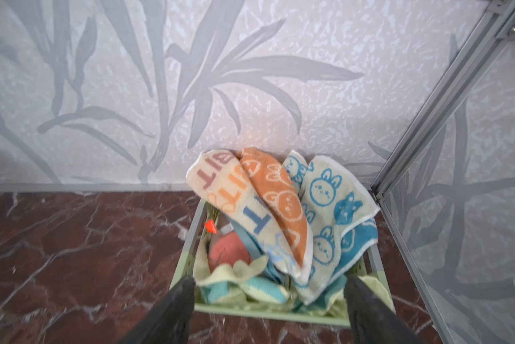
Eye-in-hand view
left-right and up-down from the tool axis to the green basket at (231,310) - 4.3 cm to the left and 16.8 cm down.
the cloth at (266,172) along-axis offset from fingertips - 25.0 cm.
